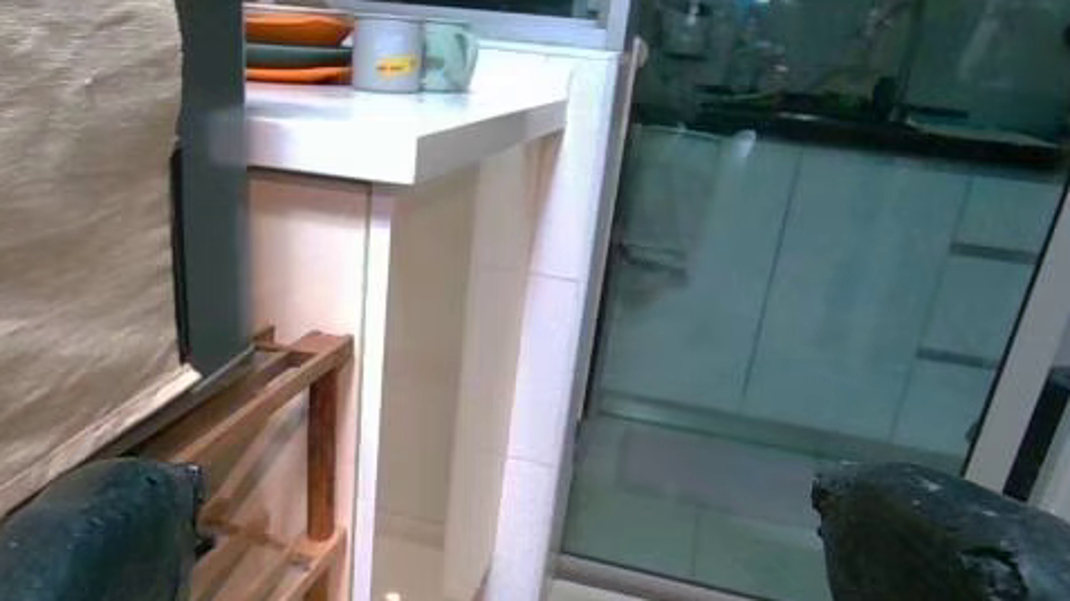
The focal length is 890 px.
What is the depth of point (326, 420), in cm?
71.4
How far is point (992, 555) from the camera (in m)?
0.071
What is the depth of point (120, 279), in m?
0.442
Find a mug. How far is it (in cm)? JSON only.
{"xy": [386, 39], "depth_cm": 94.5}
